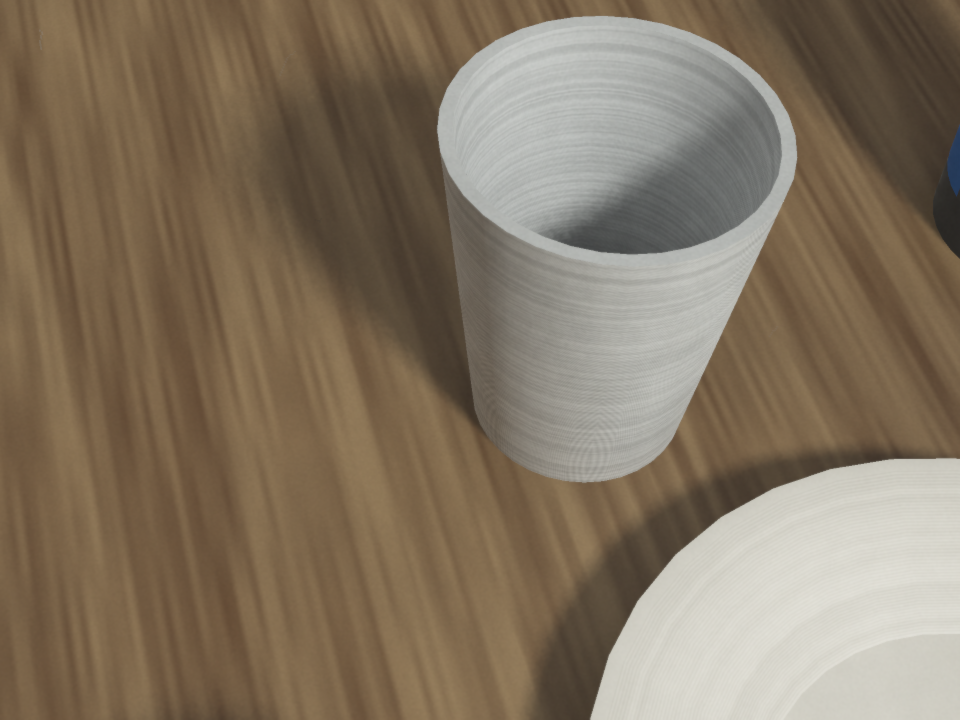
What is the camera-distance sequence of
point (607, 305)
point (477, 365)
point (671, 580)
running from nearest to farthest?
1. point (607, 305)
2. point (671, 580)
3. point (477, 365)

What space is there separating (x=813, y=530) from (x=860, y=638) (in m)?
0.03

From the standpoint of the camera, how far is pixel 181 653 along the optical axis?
34.4 centimetres

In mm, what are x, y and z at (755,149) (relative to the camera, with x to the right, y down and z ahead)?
(57, -44, 340)

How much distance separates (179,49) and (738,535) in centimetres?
22.0

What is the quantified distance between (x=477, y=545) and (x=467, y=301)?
0.06 meters

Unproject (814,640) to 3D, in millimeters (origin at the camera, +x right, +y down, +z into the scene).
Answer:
(71, 59, 345)

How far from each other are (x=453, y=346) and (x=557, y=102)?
0.07 m

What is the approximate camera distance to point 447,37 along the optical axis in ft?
1.55

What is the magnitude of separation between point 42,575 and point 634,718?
0.431 feet

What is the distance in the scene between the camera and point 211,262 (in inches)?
16.28

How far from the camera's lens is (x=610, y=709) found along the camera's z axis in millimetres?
321

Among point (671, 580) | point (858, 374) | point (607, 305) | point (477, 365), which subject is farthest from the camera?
point (858, 374)

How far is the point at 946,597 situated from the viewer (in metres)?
0.35

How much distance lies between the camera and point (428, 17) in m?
0.48

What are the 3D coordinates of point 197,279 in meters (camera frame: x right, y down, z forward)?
(-0.071, -0.020, 0.410)

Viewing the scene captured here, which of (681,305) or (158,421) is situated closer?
(681,305)

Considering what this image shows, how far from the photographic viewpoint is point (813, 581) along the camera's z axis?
34.9 cm

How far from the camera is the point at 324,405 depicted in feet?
1.27

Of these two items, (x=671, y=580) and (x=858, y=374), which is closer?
(x=671, y=580)

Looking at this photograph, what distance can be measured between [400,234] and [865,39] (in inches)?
6.22

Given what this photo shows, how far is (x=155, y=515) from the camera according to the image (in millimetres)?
366

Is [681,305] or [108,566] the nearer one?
[681,305]
